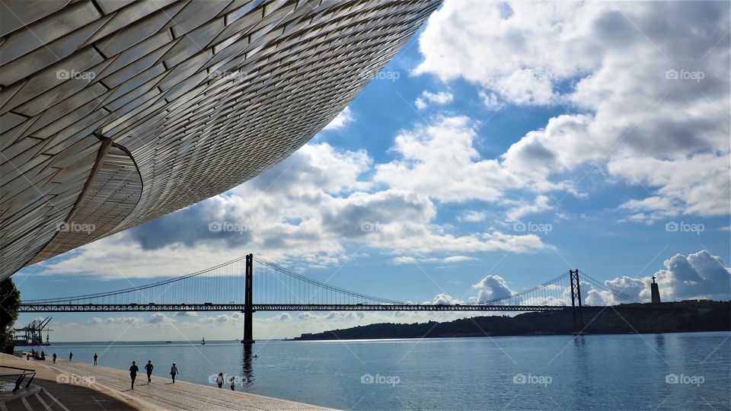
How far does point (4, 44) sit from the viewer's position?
20.6ft

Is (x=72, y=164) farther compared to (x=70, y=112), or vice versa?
(x=72, y=164)

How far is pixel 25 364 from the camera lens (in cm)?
4303

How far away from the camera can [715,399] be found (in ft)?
134

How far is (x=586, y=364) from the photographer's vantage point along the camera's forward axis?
7394 cm

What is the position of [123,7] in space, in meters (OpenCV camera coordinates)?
(-2.88, -2.35, 7.09)

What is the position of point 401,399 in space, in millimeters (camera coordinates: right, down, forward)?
(2616, 14017, 43062)

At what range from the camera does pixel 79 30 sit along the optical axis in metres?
6.91

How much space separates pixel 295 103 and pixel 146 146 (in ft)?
33.7

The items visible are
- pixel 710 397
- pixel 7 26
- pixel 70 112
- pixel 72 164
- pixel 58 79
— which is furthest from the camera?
pixel 710 397

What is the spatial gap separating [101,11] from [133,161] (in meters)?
12.1

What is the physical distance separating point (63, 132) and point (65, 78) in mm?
2587

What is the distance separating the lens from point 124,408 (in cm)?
1827

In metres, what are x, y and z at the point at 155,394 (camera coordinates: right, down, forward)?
(-9.33, 8.42, 26.48)

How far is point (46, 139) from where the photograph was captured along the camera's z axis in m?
9.93

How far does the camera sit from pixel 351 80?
29.7 meters

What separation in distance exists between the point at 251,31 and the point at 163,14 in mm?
4413

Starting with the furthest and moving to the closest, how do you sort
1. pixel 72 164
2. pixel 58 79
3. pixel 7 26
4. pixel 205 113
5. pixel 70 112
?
pixel 205 113, pixel 72 164, pixel 70 112, pixel 58 79, pixel 7 26

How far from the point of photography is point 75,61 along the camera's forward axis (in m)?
7.62

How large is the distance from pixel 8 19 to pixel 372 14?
1425cm

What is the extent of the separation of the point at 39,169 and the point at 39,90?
14.3ft

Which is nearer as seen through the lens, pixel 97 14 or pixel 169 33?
pixel 97 14

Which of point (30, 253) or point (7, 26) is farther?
point (30, 253)
